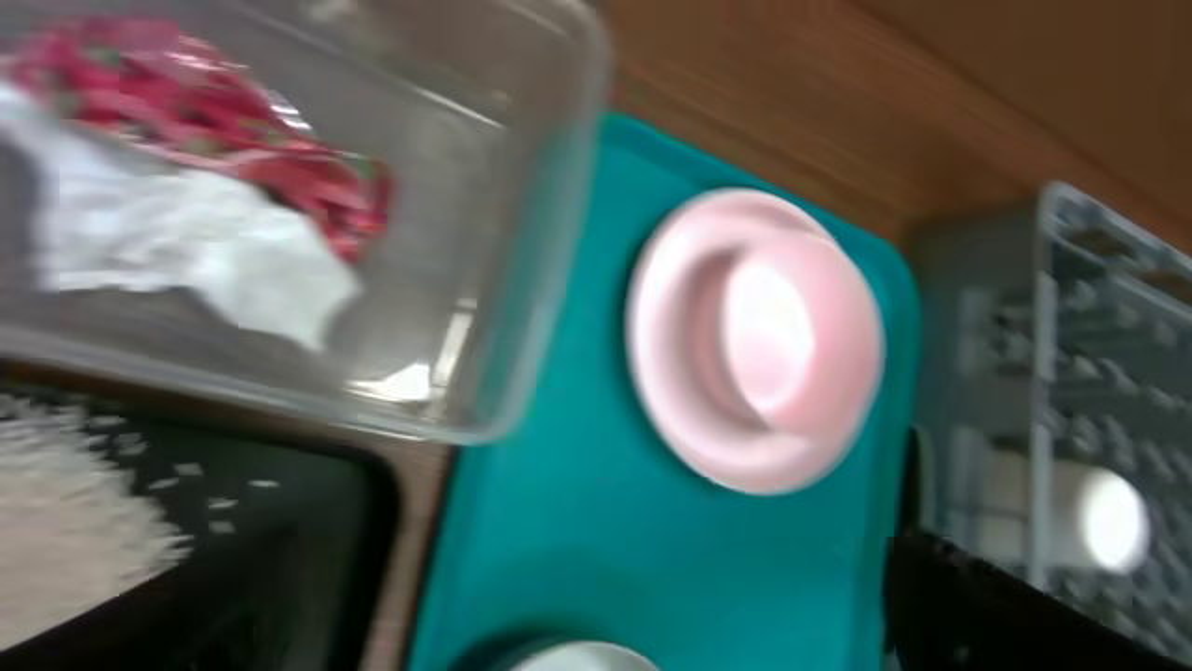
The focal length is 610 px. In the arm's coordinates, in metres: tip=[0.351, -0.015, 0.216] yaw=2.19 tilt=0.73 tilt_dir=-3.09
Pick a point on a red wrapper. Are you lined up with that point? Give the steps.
Red wrapper: pixel (226, 112)
Where the gripper would land if it went straight down: (396, 462)
Offset right in the image: about -0.080 m
Offset up in the image: about 0.143 m
Image right, in the arm's axes = (cos(yaw), sin(yaw)) = (cos(2.19), sin(2.19)) = (-0.580, 0.814)
Image up, in the arm's axes = (-sin(yaw), cos(yaw)) = (-0.814, -0.580)
Move = offset right * image right + offset up * image up = -0.080 * (-0.580, 0.814) + 0.143 * (-0.814, -0.580) = (-0.070, -0.148) m
New position = tip + move = (0.351, -0.015) + (-0.070, -0.148) = (0.281, -0.163) m
Length of the move = sqrt((-0.070)^2 + (-0.148)^2) = 0.164 m
Lined up (within 0.02 m)? 0.164 >= 0.02, so no
